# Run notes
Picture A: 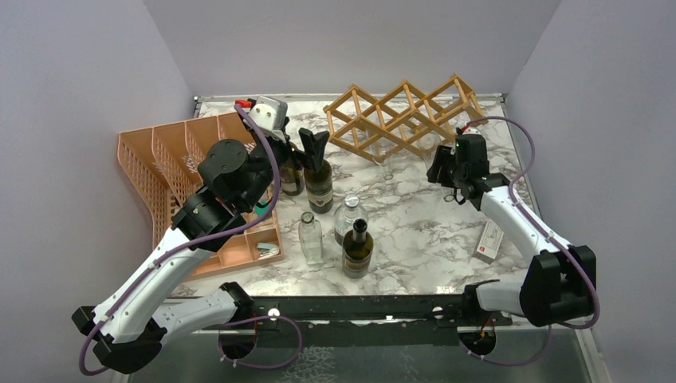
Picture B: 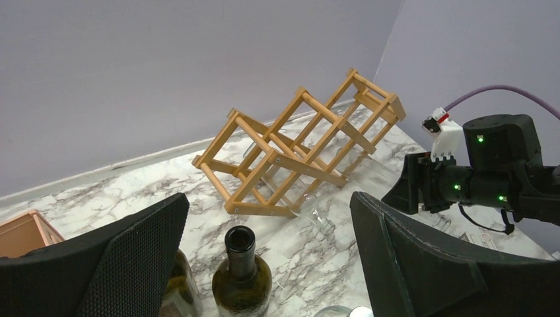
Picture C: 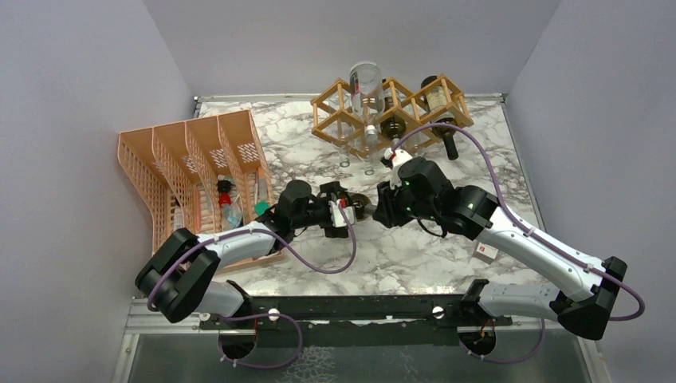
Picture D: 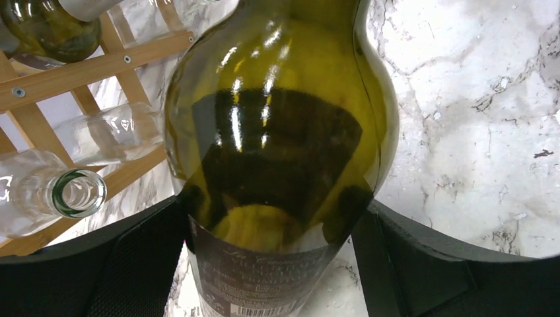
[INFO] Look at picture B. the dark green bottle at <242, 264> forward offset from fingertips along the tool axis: 1.0 inches
